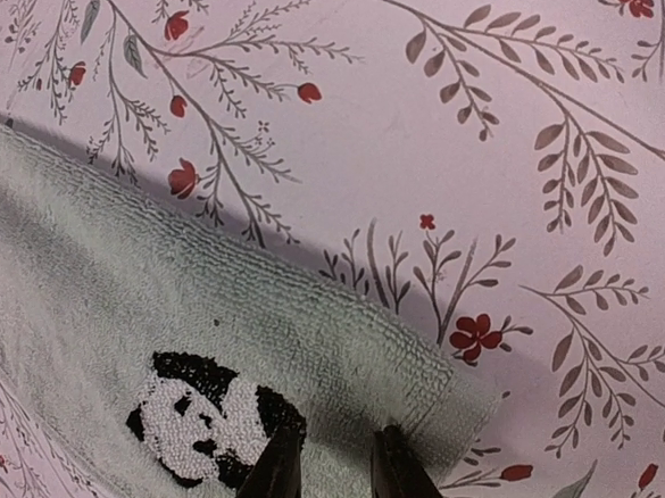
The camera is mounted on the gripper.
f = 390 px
Report the distance the green towel located at (160, 343) lies ahead of the fingertips along the gripper's heading. Answer in cm. About 2.5 cm.
Given the gripper's current pointing direction, how far ahead of the fingertips is the panda located at (206, 420)? Answer in cm. About 1.3 cm.
To aim at the green towel located at (160, 343), where should the TCP go, across and up or down? Answer in cm. Left by 5.4 cm and up by 1.2 cm.
Would you need to slide right to line up with the panda located at (206, 420)? No.
